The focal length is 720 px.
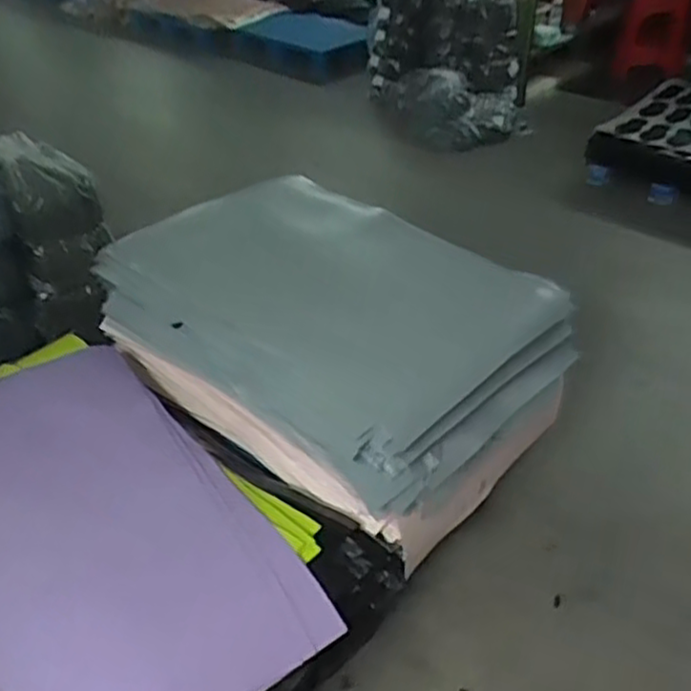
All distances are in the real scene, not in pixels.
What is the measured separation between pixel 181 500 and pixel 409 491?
1.281ft

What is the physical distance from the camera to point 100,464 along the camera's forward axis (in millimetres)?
1280

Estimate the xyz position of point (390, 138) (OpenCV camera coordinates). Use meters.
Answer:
(0.170, -0.776, 2.722)

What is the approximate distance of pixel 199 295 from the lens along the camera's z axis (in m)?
1.456

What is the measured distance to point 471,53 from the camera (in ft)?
7.770

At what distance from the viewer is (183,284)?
1.454 m

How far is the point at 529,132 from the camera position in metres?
2.687

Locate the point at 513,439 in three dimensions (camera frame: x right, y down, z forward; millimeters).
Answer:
(341, 191, 1473)

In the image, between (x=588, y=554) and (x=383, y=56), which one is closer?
(x=588, y=554)

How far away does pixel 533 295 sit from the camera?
1.371 metres

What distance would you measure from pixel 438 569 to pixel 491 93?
170.9 cm

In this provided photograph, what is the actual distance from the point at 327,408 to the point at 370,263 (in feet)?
1.087

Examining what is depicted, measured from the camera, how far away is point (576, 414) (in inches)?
73.63

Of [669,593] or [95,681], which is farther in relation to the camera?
[669,593]

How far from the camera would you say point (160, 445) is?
51.97 inches

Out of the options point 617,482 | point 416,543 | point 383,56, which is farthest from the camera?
point 383,56

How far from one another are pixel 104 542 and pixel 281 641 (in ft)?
1.112

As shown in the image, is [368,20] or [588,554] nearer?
[588,554]

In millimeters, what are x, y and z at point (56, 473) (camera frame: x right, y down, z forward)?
(-500, 222, 1256)

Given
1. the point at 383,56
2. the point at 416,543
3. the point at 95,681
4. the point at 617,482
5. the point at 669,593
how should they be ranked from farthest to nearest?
the point at 383,56 → the point at 617,482 → the point at 669,593 → the point at 416,543 → the point at 95,681

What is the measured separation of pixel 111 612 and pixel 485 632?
27.23 inches

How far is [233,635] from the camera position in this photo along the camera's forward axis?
1088mm

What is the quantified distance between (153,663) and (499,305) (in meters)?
0.855
